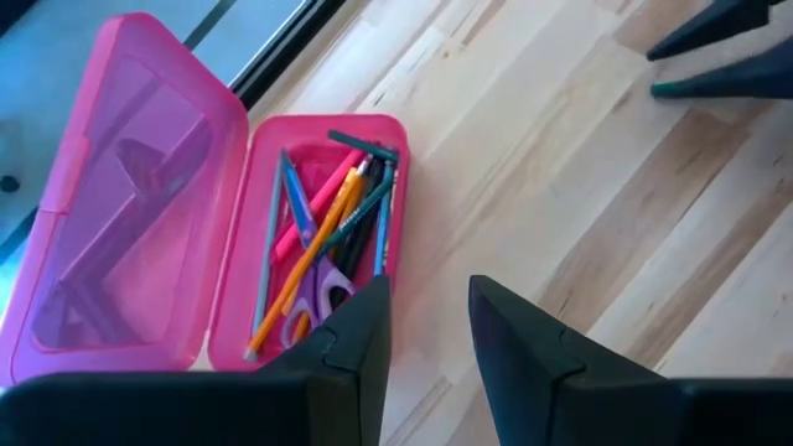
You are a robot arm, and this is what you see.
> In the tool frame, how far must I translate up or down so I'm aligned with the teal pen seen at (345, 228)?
down by 2.2 inches
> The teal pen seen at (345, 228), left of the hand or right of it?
left
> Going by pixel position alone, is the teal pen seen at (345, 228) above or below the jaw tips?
above
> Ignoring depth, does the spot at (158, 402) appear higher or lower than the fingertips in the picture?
lower
